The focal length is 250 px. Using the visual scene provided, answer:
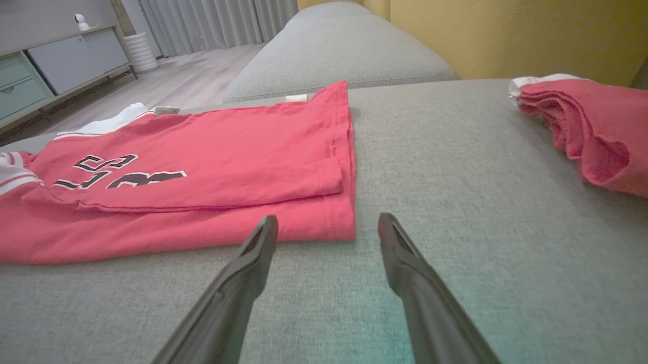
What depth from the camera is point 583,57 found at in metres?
0.428

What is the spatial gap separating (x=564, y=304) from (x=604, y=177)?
88 mm

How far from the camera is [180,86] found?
6.494ft

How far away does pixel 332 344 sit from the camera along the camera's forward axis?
122 mm

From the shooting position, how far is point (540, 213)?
0.526ft

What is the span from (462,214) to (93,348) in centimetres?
23.2

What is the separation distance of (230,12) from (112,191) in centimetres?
369.2

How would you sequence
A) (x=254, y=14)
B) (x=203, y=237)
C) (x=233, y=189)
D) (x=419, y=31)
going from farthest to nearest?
(x=254, y=14)
(x=419, y=31)
(x=233, y=189)
(x=203, y=237)

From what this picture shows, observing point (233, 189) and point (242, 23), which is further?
point (242, 23)

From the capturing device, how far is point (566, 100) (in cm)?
16.9

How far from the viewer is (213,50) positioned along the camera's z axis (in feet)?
10.290

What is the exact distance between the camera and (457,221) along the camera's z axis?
0.161 metres

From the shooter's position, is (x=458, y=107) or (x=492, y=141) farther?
(x=458, y=107)

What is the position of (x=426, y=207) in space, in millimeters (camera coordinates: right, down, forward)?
(69, 3, 171)

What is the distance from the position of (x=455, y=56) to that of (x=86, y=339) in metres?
0.762

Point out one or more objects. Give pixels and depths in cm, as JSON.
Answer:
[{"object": "bunched garment", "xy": [588, 132], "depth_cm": 14.7}, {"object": "yellow wall", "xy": [506, 35], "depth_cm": 44.1}, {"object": "jersey", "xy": [202, 167], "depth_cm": 23.0}]

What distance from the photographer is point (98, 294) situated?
0.152 meters

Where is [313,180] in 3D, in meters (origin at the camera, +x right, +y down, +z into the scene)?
(-0.008, -0.017, 0.185)
